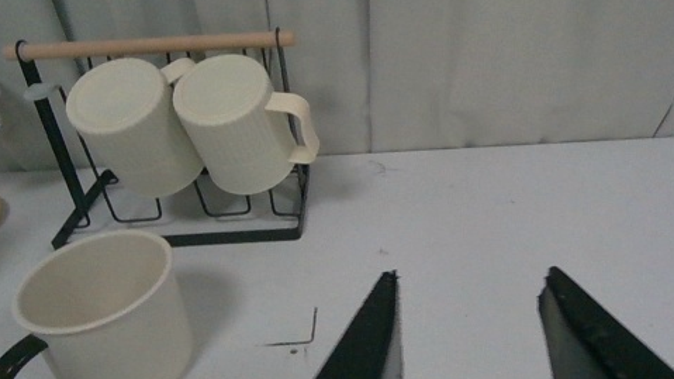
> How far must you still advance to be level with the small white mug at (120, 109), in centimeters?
~29 cm.
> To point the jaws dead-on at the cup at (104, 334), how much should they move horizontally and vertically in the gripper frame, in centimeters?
18 cm left, then 18 cm down.
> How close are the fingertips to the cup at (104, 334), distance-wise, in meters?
~0.29 m.
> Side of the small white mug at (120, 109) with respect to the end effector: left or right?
Left.
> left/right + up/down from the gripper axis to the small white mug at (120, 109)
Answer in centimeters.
21 cm left, then 10 cm down.
